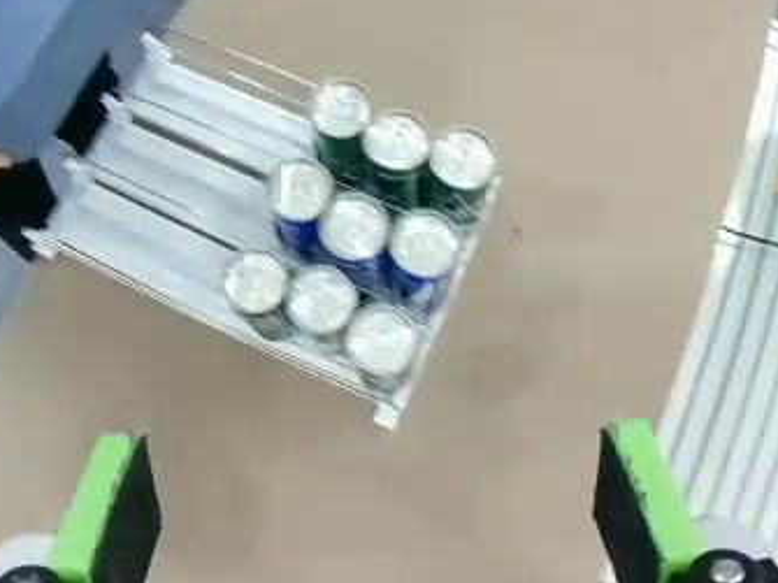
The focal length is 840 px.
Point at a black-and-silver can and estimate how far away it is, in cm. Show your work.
Pixel: (258, 279)
Endpoints: (226, 297), (287, 295)
Span in pixels = sqrt((287 - 226)^2 + (297 - 295)^2) = 61 px
Physical span ≈ 4.7 cm
Depth = focal length * physical span / span in pixels = 840 * 4.7 / 61 = 64.7 cm
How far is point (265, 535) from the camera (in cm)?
67.2
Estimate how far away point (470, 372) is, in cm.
71.9
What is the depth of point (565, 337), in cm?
72.8
